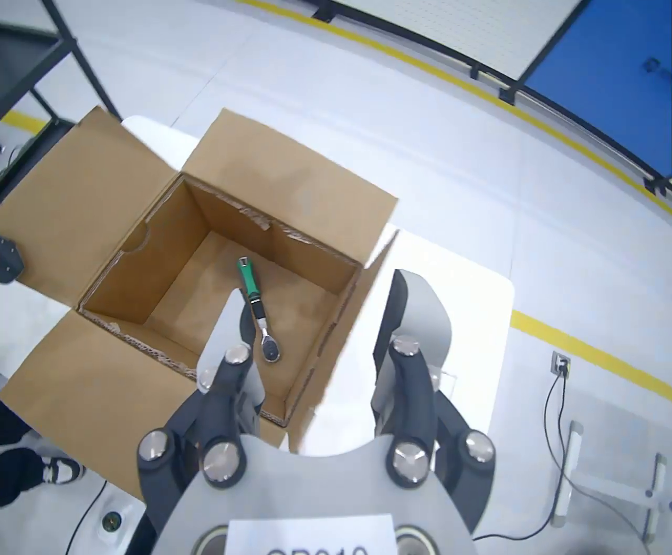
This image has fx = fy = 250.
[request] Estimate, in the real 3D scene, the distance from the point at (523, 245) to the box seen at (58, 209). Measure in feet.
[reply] Around 6 ft.
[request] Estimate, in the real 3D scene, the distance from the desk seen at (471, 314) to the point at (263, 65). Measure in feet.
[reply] Around 6 ft.
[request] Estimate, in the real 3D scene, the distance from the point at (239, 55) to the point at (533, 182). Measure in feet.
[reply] Around 7 ft.
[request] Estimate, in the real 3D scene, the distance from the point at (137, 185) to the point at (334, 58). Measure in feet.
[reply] Around 6 ft.
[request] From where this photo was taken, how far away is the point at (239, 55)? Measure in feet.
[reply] Somewhere near 5 ft.
